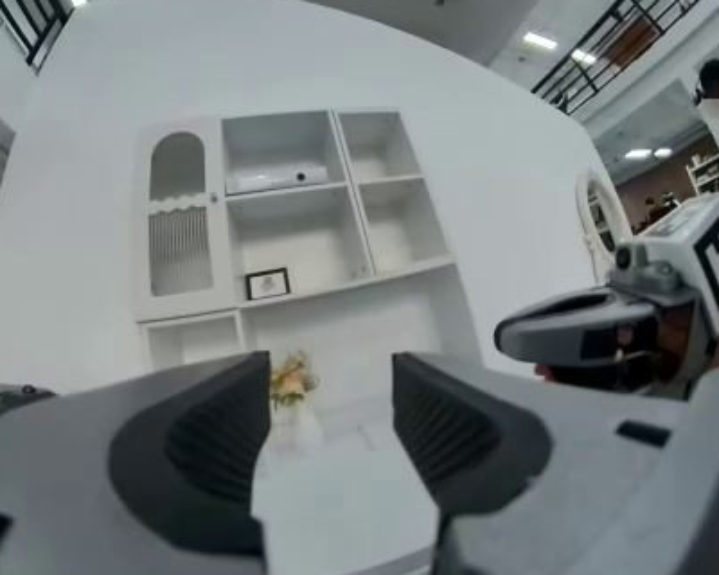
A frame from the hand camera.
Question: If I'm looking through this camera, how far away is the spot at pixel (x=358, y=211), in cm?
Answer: 81.6

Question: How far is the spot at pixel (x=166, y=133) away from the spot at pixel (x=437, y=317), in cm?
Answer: 119.1

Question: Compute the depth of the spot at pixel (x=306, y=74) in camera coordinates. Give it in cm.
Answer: 108.8

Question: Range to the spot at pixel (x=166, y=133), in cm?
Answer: 66.6

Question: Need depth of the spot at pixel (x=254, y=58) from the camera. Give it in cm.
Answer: 102.4

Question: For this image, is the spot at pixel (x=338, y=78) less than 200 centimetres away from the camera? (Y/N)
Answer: Y

